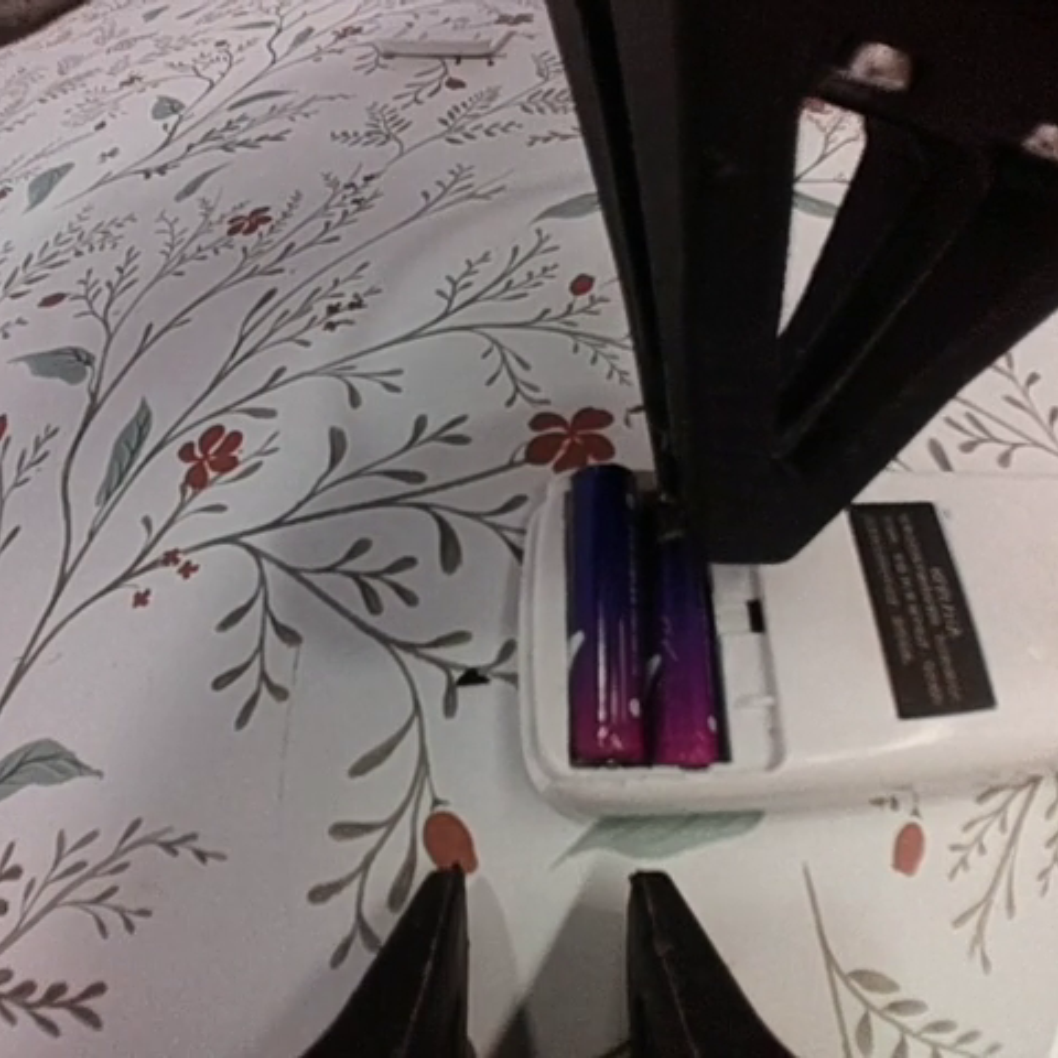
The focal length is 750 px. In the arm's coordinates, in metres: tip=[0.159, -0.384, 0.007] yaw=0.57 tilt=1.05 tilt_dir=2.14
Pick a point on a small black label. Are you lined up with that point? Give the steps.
Small black label: at (926, 627)
Where the gripper would land, going straight down: (547, 902)
Offset right in the image ≈ 0.056 m
Offset up in the image ≈ 0.034 m
Image right, in the arm's axes = (cos(yaw), sin(yaw)) = (cos(0.57), sin(0.57)) = (0.842, 0.540)
Image up, in the arm's axes = (-sin(yaw), cos(yaw)) = (-0.540, 0.842)
Move = offset right × image right + offset up × image up = 0.056 × (0.842, 0.540) + 0.034 × (-0.540, 0.842) = (0.029, 0.059) m
New position = tip + move = (0.159, -0.384) + (0.029, 0.059) = (0.188, -0.325) m
Length of the move = √(0.029² + 0.059²) = 0.066 m
Lined up (within 0.02 m)? 0.066 ≥ 0.02, so no
